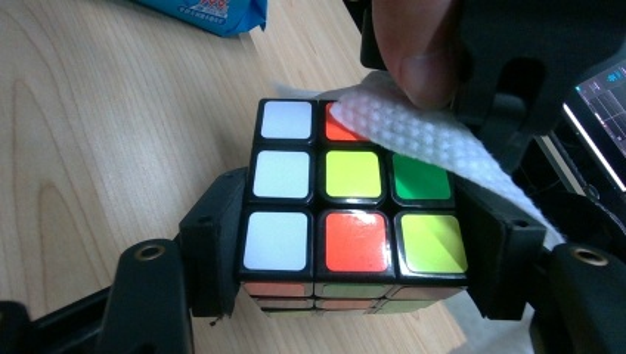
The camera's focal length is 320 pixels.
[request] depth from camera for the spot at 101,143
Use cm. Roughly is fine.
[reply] About 15 cm from the camera.
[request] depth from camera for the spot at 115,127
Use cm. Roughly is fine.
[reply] About 16 cm from the camera.
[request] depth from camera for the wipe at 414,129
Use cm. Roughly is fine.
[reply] About 9 cm from the camera.
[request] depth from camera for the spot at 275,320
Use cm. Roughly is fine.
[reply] About 17 cm from the camera.
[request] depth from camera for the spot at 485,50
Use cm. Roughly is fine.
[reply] About 7 cm from the camera.
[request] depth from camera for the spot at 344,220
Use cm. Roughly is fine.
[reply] About 7 cm from the camera.
